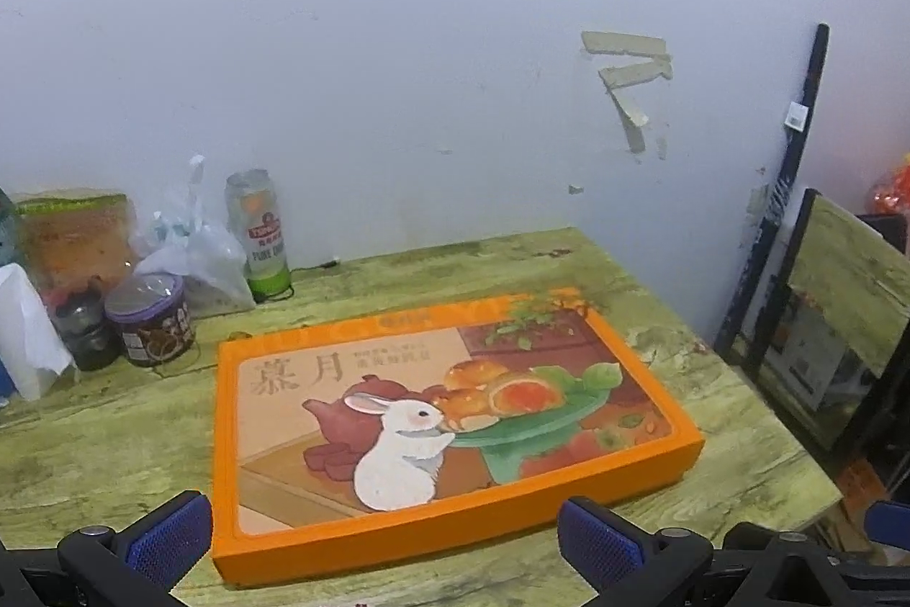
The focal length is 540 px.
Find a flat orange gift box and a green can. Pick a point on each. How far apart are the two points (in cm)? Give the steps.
Flat orange gift box: pixel (442, 425), depth ≈ 42.9 cm
Green can: pixel (262, 234), depth ≈ 64.7 cm
Difference in the image plane ≈ 29.2 cm
Depth difference = 64.7 − 42.9 = 21.8 cm
Total distance = √(difference in the image plane² + depth difference²) = √(29.2² + 21.8²) = 36.4 cm
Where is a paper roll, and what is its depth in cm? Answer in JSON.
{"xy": [17, 331], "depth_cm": 51.9}
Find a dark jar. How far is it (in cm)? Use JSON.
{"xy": [150, 324], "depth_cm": 57.2}
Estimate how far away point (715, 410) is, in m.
0.49
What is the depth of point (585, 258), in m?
0.74
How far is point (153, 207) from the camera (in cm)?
64.2
